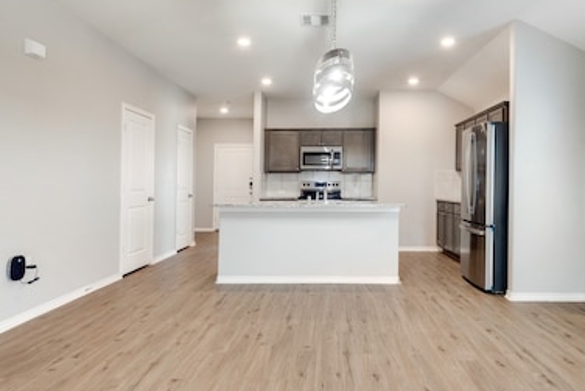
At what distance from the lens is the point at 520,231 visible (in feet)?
10.7

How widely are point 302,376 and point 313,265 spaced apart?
6.86 feet

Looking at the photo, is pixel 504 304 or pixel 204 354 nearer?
pixel 204 354

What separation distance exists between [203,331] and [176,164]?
150 inches

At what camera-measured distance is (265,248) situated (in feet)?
14.2

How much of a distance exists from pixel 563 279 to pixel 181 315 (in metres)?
3.74

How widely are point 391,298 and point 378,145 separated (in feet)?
10.5

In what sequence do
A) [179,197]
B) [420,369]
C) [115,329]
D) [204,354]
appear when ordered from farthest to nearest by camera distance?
[179,197] → [115,329] → [204,354] → [420,369]

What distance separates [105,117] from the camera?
438 cm

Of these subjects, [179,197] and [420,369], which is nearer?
[420,369]

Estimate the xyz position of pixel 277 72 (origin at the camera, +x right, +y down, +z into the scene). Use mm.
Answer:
(-149, -1828, 5325)

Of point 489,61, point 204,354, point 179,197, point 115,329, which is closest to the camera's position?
point 204,354

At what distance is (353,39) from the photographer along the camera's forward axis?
13.0 ft

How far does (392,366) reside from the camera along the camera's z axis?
7.25ft

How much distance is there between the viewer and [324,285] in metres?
4.11

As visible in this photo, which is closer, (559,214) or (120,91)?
(559,214)

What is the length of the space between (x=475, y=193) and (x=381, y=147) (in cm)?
242

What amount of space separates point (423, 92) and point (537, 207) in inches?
130

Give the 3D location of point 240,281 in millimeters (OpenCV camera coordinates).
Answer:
(-557, 1019, 4370)

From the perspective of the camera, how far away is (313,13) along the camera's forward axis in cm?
342

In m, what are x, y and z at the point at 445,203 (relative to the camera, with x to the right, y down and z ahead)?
(2.60, 0.13, 5.53)

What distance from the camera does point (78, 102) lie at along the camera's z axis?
3.97 meters

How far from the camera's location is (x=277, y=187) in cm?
722
